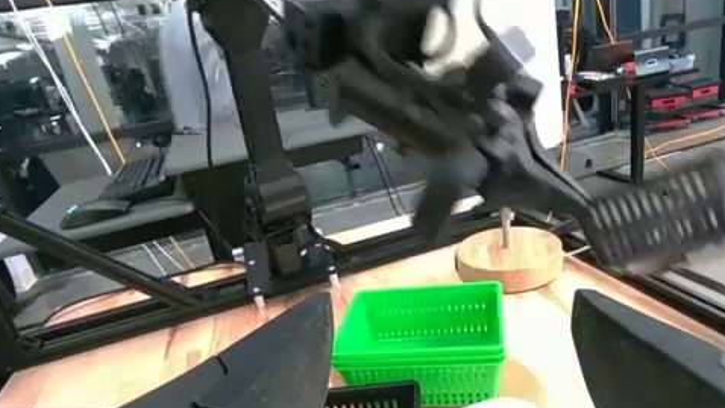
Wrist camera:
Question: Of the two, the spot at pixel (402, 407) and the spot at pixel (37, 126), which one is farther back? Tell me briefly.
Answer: The spot at pixel (37, 126) is the more distant one.

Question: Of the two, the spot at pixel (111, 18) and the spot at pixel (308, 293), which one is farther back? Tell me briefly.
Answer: The spot at pixel (111, 18) is the more distant one.

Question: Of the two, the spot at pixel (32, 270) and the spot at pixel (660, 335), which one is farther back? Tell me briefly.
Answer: The spot at pixel (32, 270) is the more distant one.

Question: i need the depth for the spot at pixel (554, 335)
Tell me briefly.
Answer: Close to 0.492 metres.

